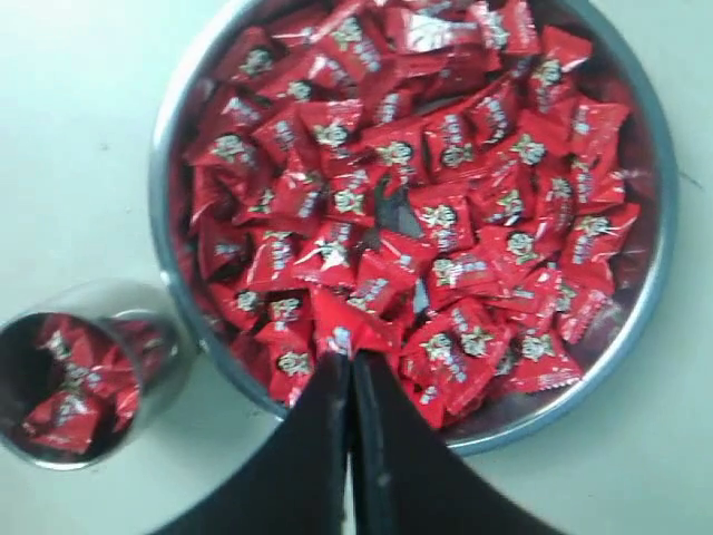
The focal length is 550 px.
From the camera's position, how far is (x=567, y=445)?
0.961ft

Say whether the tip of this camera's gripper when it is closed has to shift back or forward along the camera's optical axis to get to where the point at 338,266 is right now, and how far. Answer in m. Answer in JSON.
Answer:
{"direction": "forward", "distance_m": 0.143}

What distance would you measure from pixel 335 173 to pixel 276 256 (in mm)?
51

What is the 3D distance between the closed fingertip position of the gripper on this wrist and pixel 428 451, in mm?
44

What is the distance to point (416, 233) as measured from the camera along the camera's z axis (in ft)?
0.926

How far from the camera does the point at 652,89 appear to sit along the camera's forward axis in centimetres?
23.7

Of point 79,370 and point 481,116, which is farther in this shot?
point 481,116

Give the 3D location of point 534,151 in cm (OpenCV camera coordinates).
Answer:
(8.5, -4.4, 26.1)

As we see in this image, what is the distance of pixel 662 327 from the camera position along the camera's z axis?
28.5 centimetres

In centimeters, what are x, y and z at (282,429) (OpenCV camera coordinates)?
(-1.1, 2.8, 8.4)

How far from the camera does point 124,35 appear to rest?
0.279 meters

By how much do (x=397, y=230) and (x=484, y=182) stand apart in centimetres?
4.9

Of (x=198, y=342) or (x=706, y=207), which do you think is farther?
(x=706, y=207)

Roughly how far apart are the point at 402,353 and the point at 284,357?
57mm

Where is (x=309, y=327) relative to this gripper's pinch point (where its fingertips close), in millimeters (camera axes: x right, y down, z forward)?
(-22, 9, 153)

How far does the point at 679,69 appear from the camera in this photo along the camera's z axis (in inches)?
10.66

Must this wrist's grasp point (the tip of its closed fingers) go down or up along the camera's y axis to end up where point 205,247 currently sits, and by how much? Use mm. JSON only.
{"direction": "up", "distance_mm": 30}

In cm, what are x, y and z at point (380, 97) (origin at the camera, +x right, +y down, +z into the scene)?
(1.2, -6.9, 25.7)

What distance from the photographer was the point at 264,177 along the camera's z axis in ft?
0.878

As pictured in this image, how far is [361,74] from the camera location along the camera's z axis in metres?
0.247

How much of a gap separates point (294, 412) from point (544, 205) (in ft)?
0.670

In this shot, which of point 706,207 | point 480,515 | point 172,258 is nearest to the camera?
point 480,515

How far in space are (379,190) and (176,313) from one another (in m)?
0.117

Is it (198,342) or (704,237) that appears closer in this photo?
(198,342)

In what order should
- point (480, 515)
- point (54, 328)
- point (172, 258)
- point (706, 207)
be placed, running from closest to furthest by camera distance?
point (480, 515) → point (54, 328) → point (172, 258) → point (706, 207)

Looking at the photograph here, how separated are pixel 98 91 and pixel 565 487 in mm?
319

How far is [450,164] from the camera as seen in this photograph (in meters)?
0.268
